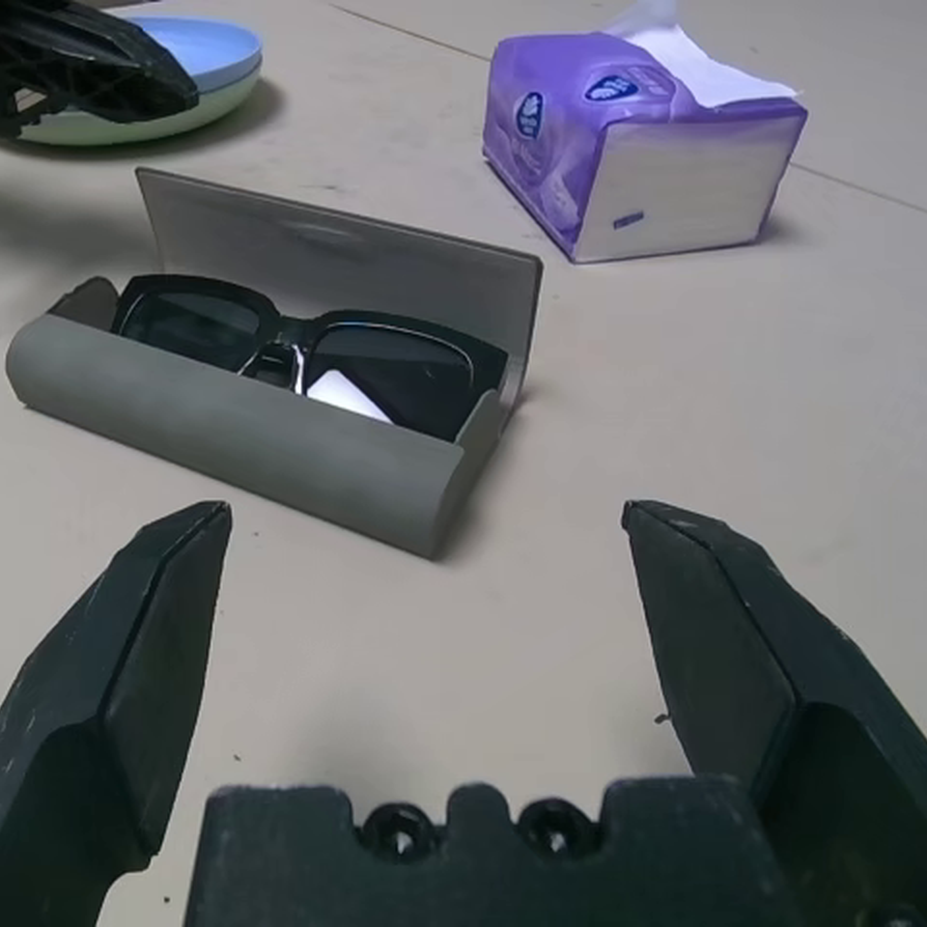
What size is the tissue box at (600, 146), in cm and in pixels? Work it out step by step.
Actual size ≈ 14.1 cm
Edge pixels: (485, 151), (796, 139)
Size in pixels = √((796 - 485)² + (151 - 139)²) = 311 px
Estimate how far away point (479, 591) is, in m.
0.20
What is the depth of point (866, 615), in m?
0.20
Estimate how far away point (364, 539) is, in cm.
21.1
